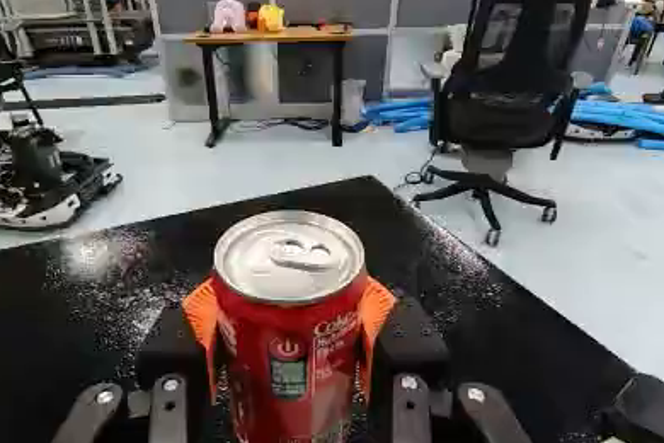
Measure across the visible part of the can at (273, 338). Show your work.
Real size ≈ 5.2 cm
Edges: (220, 333), (355, 348)
Apparent size = sqrt((355 - 220)^2 + (348 - 333)^2) = 136 px
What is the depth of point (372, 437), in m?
0.226
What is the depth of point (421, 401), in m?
0.121
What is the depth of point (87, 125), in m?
3.327
